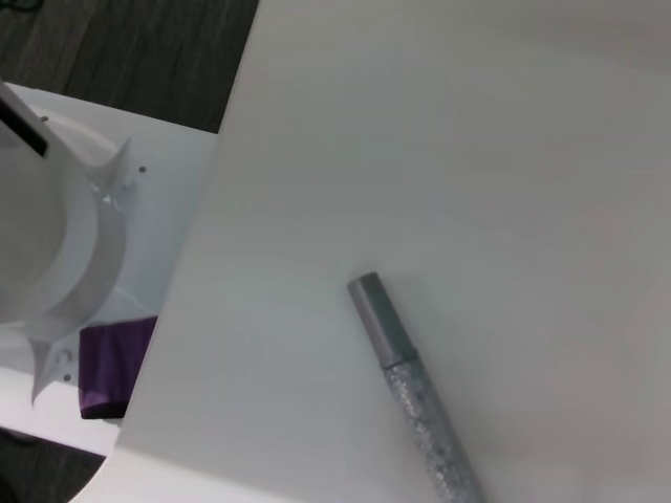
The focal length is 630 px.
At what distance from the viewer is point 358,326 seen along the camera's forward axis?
23.0 centimetres

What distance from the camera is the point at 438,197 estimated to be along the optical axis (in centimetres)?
24.3

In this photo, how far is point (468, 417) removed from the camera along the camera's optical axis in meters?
0.223

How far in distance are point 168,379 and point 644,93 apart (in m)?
0.213

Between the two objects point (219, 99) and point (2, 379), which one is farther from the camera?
point (219, 99)

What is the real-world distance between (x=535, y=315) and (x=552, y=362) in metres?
0.017

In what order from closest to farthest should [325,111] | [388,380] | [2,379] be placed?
[388,380] < [325,111] < [2,379]

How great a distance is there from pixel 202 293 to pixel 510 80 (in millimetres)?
147

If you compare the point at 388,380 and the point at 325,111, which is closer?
the point at 388,380

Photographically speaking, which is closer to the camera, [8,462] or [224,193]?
[224,193]

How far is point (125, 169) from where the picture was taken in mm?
729

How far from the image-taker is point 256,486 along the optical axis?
215 mm

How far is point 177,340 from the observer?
8.93 inches

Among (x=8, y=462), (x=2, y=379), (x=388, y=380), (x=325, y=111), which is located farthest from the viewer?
(x=8, y=462)

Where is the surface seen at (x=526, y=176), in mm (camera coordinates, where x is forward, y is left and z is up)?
(246, -71, 30)

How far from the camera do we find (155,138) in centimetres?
73.9

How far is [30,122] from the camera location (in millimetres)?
556

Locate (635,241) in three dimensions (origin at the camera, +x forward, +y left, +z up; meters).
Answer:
(0.240, -0.110, 0.004)

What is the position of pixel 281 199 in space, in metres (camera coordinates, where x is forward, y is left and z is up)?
(0.241, 0.023, 0.020)

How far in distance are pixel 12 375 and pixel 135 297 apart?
0.508ft

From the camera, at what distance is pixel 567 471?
0.219m

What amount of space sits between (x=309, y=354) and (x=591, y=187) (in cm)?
12.5

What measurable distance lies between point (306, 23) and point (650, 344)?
0.180m
